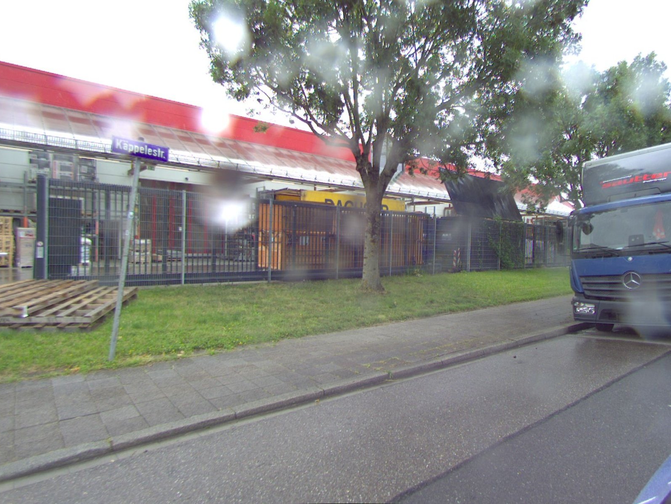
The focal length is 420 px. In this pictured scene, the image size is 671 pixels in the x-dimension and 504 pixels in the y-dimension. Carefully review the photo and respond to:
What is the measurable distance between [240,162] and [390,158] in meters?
18.0

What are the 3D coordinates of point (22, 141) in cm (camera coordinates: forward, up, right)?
(1617, 401, -1185)

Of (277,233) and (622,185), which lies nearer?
(622,185)

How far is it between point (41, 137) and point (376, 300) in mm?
15543

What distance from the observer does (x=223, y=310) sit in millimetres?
8210

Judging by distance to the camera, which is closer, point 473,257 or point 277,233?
point 277,233

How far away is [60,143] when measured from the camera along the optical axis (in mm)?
17532

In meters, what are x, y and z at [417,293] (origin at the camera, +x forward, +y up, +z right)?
(11.43, -1.11, 2.25)

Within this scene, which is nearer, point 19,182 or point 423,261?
point 423,261

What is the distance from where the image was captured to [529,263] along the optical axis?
2199cm

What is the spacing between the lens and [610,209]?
7.56 meters

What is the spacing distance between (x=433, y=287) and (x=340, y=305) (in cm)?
464

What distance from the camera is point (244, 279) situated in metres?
12.1

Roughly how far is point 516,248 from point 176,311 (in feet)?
59.2

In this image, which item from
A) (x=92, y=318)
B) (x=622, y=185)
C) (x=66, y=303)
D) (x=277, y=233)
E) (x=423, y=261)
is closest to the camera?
(x=92, y=318)

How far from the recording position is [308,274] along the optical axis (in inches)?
531

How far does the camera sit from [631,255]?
709cm

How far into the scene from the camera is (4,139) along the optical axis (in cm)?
1587

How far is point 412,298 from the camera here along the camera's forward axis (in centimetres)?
1041

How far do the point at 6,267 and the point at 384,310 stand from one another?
1585 centimetres

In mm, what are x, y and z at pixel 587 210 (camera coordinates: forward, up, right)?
(7897, 776, 4903)

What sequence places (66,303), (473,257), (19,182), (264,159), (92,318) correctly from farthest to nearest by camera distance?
(264,159), (19,182), (473,257), (66,303), (92,318)

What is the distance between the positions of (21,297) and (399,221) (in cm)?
1223
